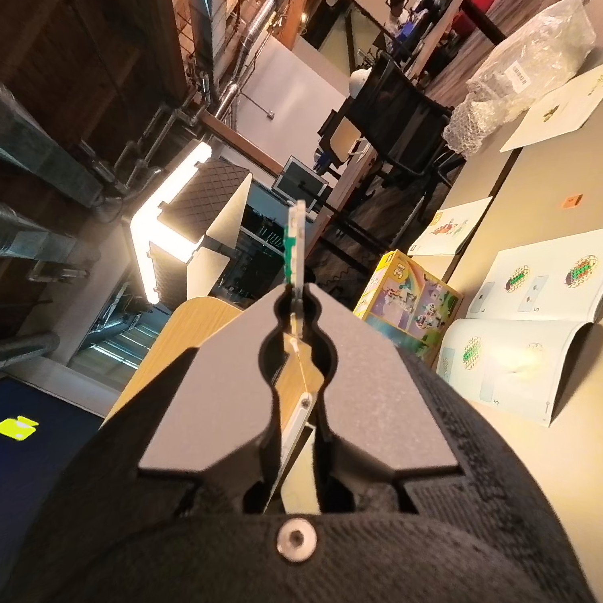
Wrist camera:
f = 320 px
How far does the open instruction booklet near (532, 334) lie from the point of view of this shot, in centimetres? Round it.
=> 37 cm
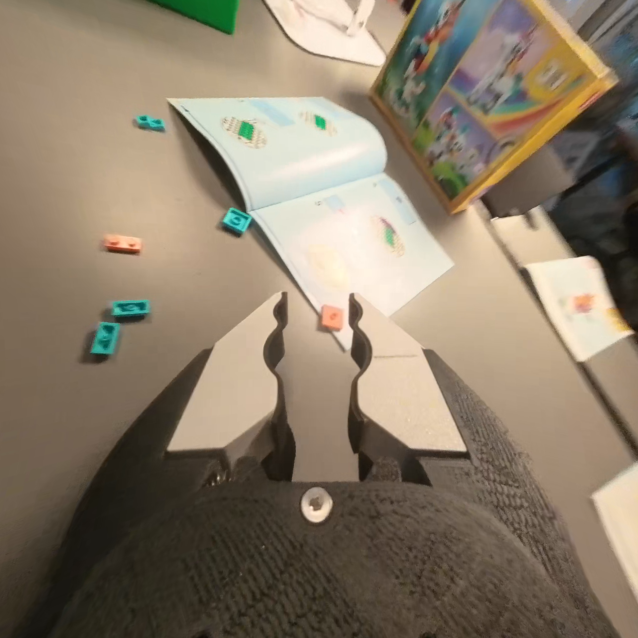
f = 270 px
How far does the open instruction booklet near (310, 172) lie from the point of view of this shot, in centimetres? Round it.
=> 23 cm
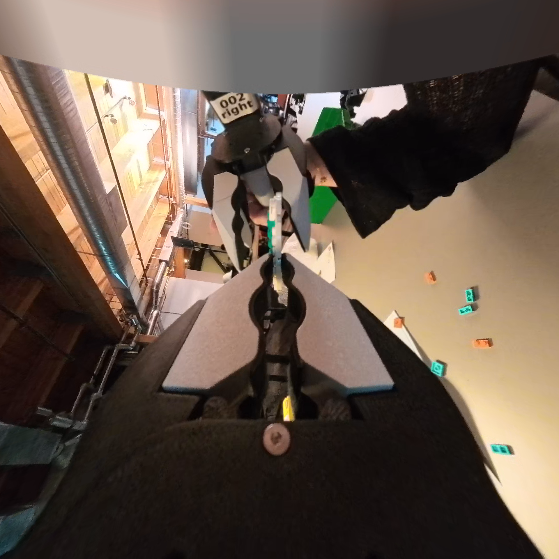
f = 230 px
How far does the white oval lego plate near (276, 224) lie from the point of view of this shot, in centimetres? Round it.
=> 13 cm
